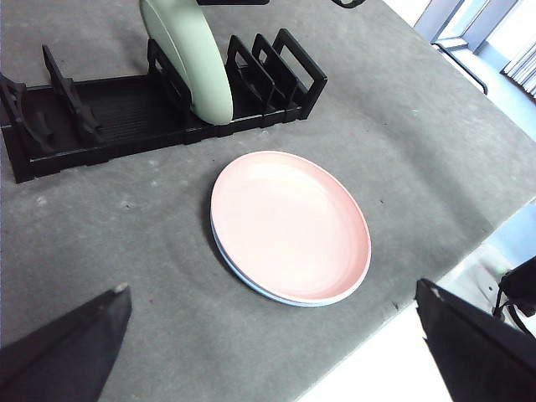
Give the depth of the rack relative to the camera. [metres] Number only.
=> 0.466
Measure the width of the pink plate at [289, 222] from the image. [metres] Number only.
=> 0.200
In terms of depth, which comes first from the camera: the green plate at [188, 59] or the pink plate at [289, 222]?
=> green plate
